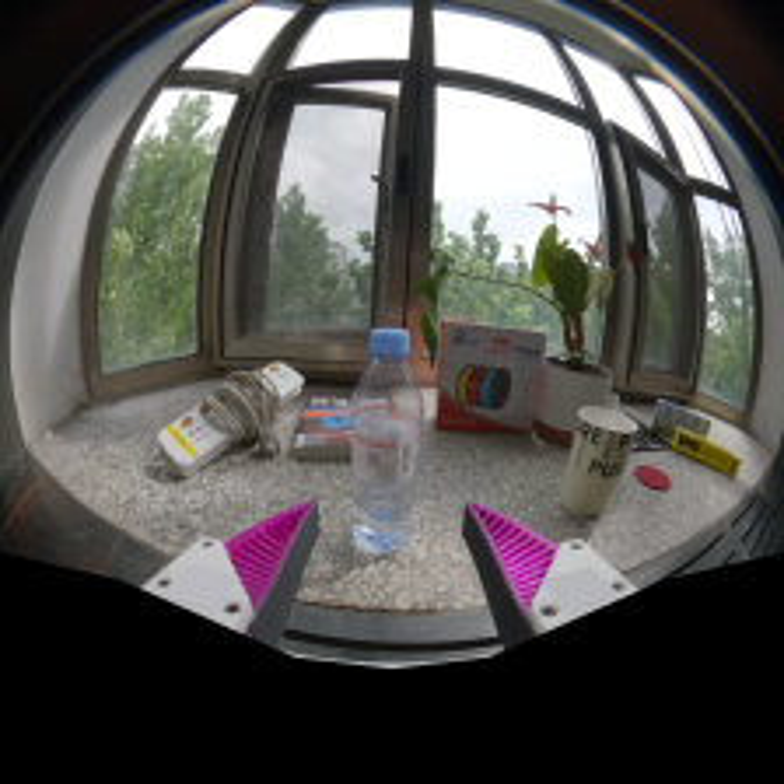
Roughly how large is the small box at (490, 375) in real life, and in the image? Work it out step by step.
True size ~ 19.9 cm
Endpoints: (486, 429), (494, 327)
Size in pixels = sqrt((494 - 486)**2 + (429 - 327)**2) = 102 px
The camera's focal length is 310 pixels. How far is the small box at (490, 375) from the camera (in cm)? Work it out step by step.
Distance = focal length * true size / size in pixels = 310 * 19.9 / 102 = 60.5 cm
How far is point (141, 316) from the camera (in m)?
0.643
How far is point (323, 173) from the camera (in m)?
0.717
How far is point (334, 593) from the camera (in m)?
0.224
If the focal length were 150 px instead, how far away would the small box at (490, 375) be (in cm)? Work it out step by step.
Distance = focal length * true size / size in pixels = 150 * 19.9 / 102 = 29.3 cm
